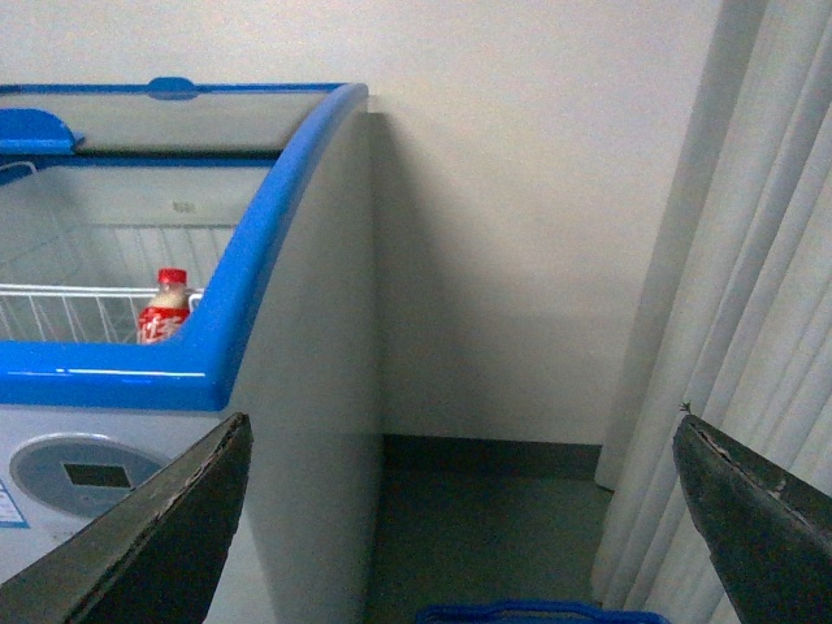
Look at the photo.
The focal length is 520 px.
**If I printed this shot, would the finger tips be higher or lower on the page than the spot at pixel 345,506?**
The finger tips are higher in the shot.

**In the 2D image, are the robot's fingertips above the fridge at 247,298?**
No.

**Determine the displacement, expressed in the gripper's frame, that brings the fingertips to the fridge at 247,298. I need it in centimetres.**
It's 10.8 centimeters left, 7.3 centimeters down and 19.4 centimeters forward in the gripper's frame.

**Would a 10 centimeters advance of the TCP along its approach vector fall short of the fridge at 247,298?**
Yes.

